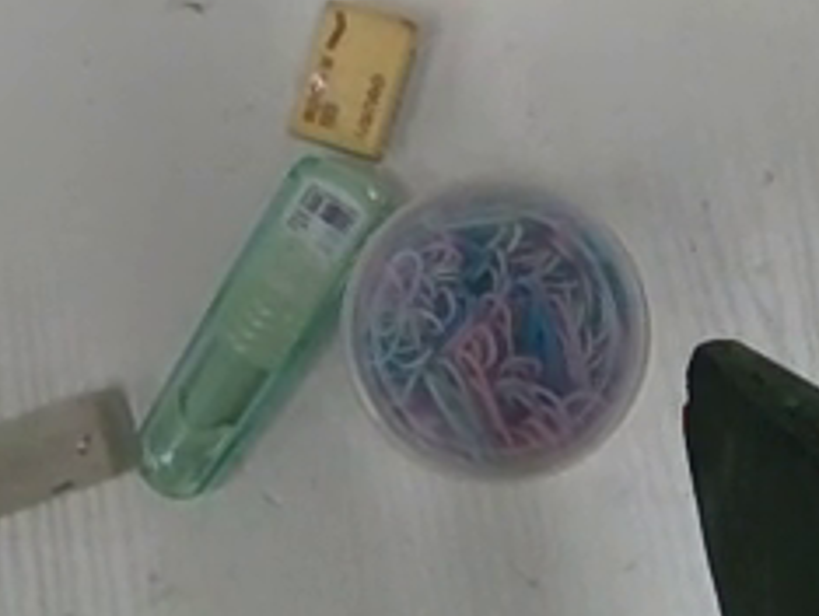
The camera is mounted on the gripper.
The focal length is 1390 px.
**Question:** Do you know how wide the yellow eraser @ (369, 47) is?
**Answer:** 0.022 meters

